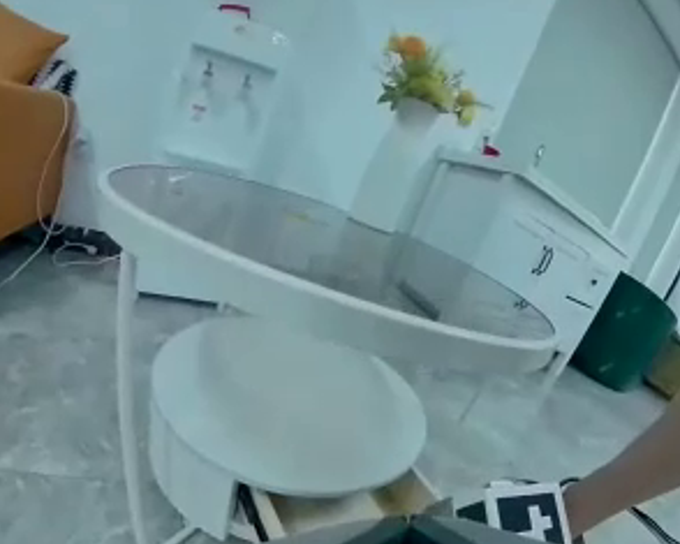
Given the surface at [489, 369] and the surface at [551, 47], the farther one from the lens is the surface at [551, 47].
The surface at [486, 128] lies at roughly one hundred forty centimetres from the camera.
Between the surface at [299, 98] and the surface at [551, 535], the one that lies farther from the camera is the surface at [299, 98].
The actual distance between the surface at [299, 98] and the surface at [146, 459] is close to one hundred twenty-three centimetres.
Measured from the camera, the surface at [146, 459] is fifty-two centimetres away.
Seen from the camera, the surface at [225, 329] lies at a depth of sixty-four centimetres.
